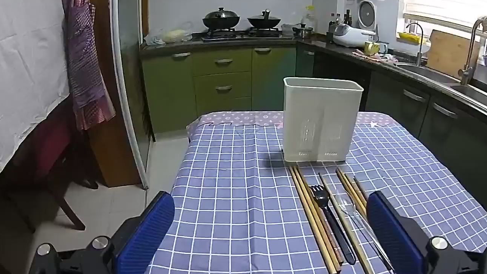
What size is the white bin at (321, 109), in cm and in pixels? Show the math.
Real size ≈ 16.6 cm
Opposite edges: (321, 161), (323, 78)
Apparent size = √((323 − 321)² + (161 − 78)²) = 83 px
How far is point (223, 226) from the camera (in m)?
0.317
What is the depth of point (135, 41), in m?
1.422
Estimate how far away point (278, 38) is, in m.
1.867
